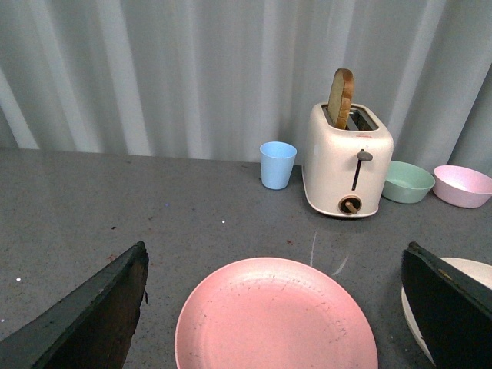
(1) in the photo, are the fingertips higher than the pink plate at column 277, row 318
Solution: yes
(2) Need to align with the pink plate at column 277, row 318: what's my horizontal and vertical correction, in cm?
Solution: right: 3.2 centimetres and down: 27.2 centimetres
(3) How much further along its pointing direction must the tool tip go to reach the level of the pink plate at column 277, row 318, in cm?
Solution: about 18.0 centimetres
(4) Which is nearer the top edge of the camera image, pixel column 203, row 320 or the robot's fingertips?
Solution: the robot's fingertips
